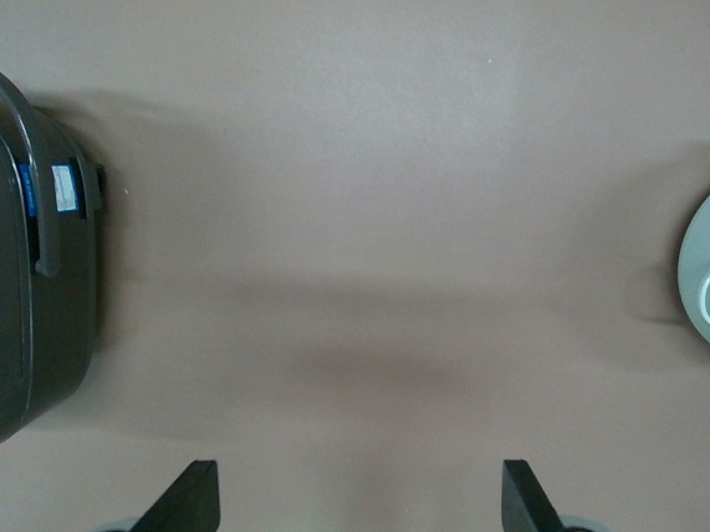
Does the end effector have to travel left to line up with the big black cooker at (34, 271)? Yes
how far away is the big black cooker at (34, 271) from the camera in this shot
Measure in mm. 431
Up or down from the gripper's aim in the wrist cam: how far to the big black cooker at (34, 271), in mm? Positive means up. 54
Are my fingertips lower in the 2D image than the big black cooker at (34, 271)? Yes
